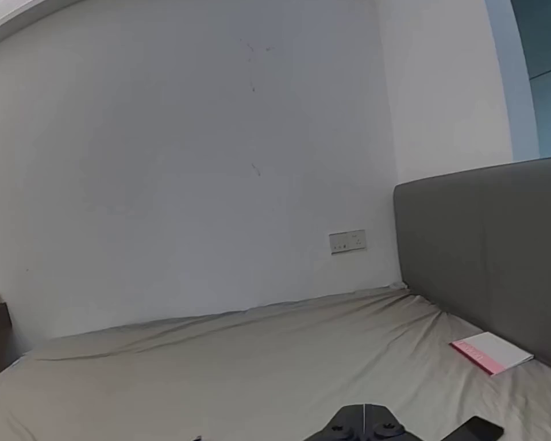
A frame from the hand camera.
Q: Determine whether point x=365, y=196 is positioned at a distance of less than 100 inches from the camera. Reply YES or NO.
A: YES
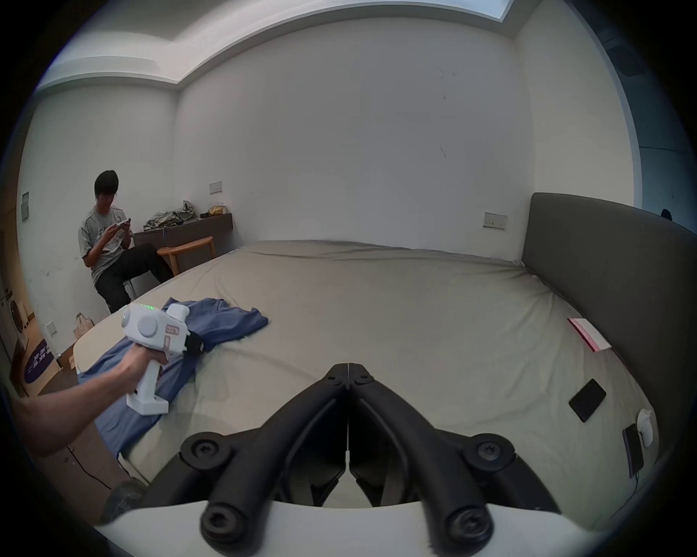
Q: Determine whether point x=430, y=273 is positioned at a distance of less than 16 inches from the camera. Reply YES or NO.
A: NO
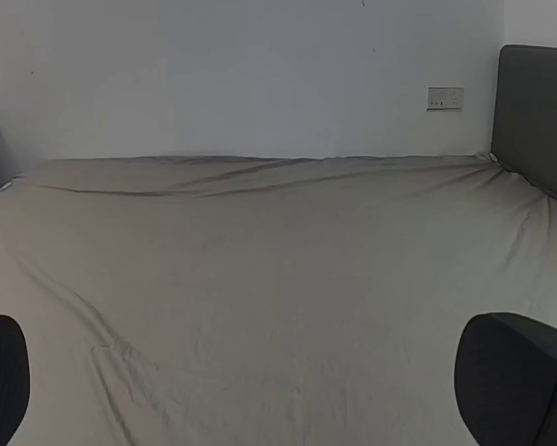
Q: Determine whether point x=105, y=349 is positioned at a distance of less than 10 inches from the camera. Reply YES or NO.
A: NO
